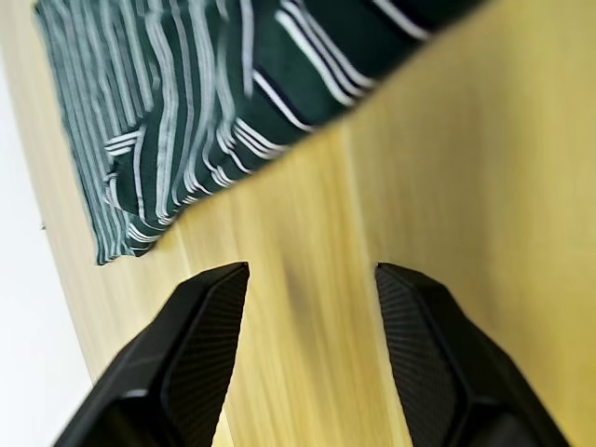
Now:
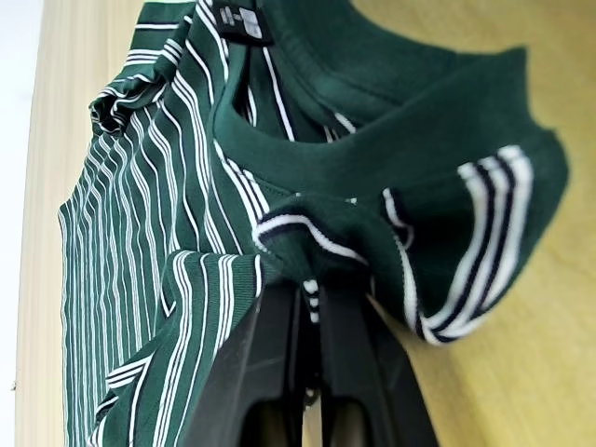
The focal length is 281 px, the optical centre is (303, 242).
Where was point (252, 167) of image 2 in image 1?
out of view
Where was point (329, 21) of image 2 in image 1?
out of view
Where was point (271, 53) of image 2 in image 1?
out of view
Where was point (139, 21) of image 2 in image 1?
out of view
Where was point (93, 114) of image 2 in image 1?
out of view
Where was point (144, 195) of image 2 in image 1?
out of view
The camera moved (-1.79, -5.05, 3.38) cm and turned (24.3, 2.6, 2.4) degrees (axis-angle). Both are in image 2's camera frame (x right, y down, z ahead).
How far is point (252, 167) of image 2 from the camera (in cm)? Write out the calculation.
In image 1: out of view, so can't triangulate
Estimated depth ≈ 11.8 cm
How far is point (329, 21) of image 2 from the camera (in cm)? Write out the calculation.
In image 1: out of view, so can't triangulate
Estimated depth ≈ 10.0 cm
